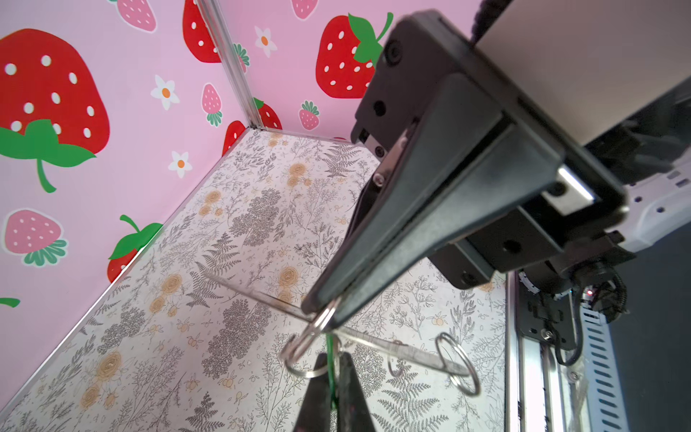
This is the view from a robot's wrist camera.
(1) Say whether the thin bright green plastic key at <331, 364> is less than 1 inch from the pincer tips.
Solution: Yes
